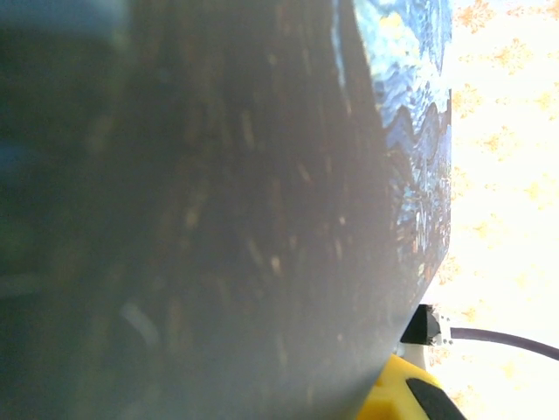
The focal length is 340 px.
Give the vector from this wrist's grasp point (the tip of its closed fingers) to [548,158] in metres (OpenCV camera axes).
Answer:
(0.424, -0.116, 0.436)

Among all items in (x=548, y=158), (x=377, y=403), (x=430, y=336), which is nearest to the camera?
(x=377, y=403)

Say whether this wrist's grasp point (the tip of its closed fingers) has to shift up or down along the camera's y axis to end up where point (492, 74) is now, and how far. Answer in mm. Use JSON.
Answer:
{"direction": "up", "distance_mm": 259}

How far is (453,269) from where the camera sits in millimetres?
572

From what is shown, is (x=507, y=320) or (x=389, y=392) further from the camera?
(x=507, y=320)

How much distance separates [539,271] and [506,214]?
98 millimetres

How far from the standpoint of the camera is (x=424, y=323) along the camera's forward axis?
199 millimetres

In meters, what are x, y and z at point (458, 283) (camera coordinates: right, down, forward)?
(0.305, 0.122, 0.569)

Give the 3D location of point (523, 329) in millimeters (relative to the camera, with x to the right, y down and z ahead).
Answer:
(389, 186, 533)

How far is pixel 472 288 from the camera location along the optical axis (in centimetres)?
56.1

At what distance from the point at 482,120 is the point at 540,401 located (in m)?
0.441

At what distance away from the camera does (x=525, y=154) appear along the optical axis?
541 millimetres

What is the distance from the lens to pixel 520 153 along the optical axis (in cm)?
54.4

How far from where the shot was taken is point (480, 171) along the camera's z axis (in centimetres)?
56.4

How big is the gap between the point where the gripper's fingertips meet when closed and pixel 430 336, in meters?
0.143

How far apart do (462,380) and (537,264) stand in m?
0.219

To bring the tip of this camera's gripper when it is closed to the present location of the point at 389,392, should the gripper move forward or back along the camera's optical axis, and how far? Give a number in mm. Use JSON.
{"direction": "back", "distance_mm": 35}

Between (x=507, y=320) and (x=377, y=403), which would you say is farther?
(x=507, y=320)

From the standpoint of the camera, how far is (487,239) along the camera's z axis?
557mm

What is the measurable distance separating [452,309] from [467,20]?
48.9cm

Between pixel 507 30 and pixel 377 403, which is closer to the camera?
pixel 377 403

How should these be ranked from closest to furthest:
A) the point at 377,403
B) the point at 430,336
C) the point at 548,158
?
the point at 377,403, the point at 430,336, the point at 548,158

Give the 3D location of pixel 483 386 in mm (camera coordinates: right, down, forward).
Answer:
(330, 278, 540)

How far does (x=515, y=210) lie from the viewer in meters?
0.544

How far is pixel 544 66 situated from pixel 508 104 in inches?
2.81

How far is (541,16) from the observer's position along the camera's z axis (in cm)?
53.9

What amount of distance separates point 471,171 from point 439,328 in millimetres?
453
